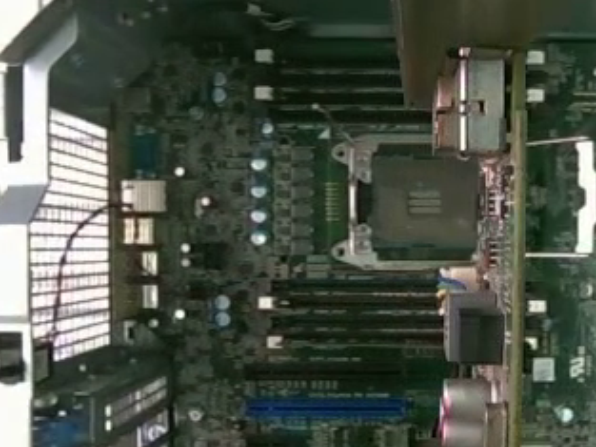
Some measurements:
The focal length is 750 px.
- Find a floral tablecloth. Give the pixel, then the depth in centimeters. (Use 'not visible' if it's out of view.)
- not visible
- distance camera the point at (437, 423)
Report lengths in centimeters.
- 42.0cm
- Quick one: depth of the point at (379, 221)? Report lengths in centimeters.
- 42.1cm
- Where in the image do you see the motherboard, and how far from the camera (in centimeters)? (Use 'not visible' if it's out of view.)
- (191, 310), 43.4cm
